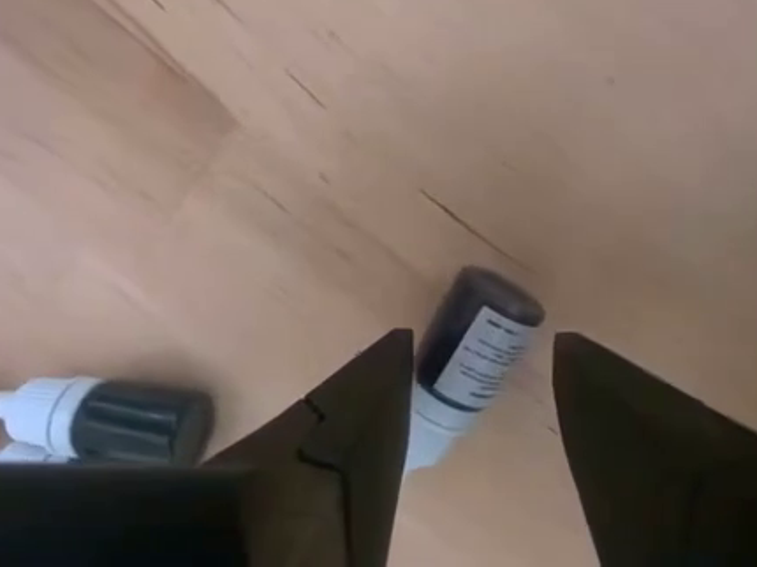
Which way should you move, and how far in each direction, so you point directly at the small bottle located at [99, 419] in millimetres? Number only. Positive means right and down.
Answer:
(-83, 19)
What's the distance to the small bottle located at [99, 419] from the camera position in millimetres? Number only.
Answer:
120
